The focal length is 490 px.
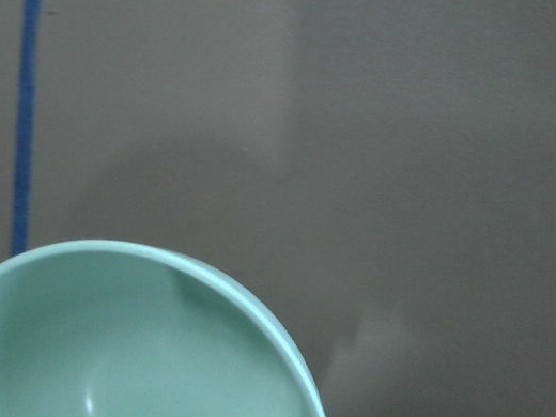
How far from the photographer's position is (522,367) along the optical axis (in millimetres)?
203

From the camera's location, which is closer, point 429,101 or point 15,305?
point 15,305

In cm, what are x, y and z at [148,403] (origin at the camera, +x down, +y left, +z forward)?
(7.5, 5.0, 19.5)

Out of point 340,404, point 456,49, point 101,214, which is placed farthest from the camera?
point 101,214

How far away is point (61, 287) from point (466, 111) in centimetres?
17.2

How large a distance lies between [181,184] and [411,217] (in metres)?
0.105

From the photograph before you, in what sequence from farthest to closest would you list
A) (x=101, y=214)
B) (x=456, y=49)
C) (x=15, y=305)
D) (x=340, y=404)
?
(x=101, y=214), (x=340, y=404), (x=456, y=49), (x=15, y=305)

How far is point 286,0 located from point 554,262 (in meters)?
0.157

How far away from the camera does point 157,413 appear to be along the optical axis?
0.194 m

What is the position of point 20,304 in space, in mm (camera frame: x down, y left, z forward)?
(34, 92, 180)

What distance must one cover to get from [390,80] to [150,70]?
0.111 meters

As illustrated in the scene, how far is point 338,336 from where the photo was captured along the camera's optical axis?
0.719 ft

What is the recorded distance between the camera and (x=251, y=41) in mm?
219

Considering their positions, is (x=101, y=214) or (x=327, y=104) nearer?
(x=327, y=104)

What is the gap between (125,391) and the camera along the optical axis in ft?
0.639

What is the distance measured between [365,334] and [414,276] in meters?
0.033

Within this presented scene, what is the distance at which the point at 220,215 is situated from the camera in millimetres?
227

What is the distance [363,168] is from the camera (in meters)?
0.212

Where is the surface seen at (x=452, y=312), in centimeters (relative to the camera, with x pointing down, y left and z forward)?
(4.4, -7.3, 20.8)

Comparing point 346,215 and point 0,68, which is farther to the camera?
point 0,68

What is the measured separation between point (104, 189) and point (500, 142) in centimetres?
18.0

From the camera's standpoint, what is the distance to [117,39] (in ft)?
0.766

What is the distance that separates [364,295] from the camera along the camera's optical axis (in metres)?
0.215
